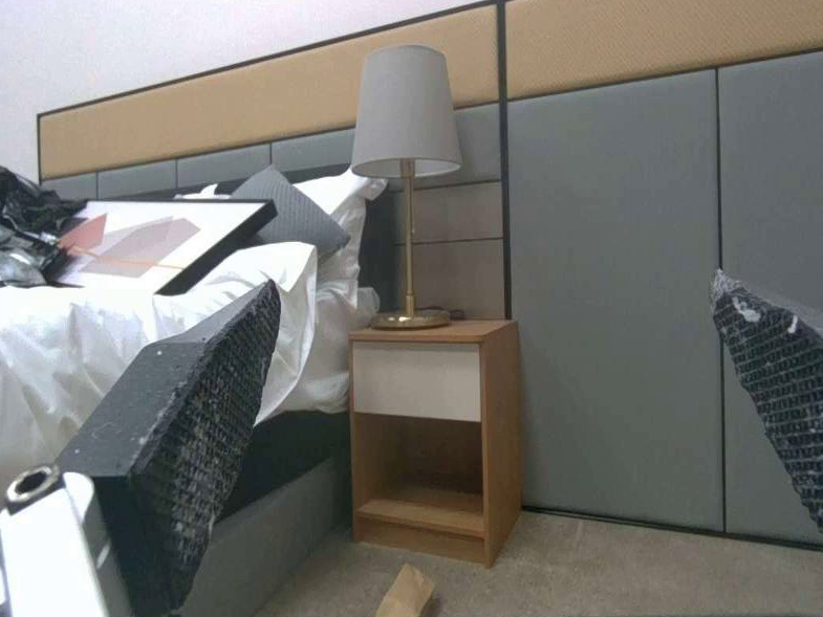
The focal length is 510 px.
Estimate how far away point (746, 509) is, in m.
1.31
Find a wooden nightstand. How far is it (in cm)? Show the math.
Position in the image: (411, 507)
Edge pixels: (351, 447), (520, 442)
Span in the image = sqrt((520 - 351)^2 + (447 - 442)^2) = 169 px
Physical span: about 47.4 cm
Depth = focal length * physical span / span in the image = 510 * 47.4 / 169 = 143.0 cm
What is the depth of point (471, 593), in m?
1.15
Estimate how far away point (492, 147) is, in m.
1.57
